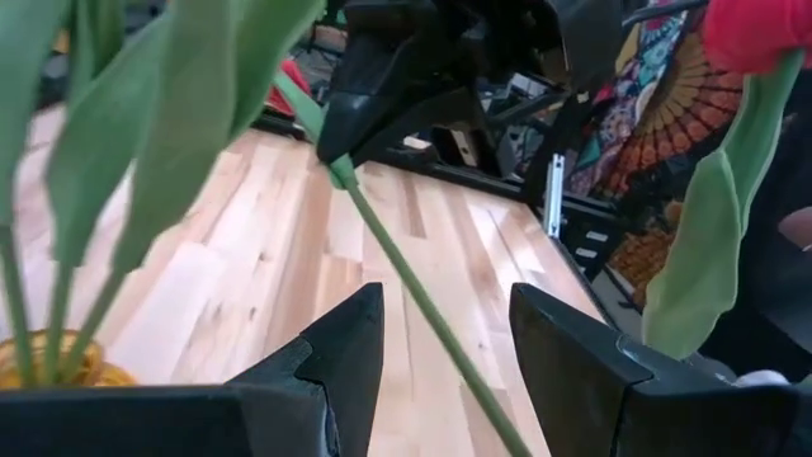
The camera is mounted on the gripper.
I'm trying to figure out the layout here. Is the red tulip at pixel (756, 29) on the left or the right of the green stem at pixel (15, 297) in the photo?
right
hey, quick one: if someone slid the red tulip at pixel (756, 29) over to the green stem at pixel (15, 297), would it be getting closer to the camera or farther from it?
farther
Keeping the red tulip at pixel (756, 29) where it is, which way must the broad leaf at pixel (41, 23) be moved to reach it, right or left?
right
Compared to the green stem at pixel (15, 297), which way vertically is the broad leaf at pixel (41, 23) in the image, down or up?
up
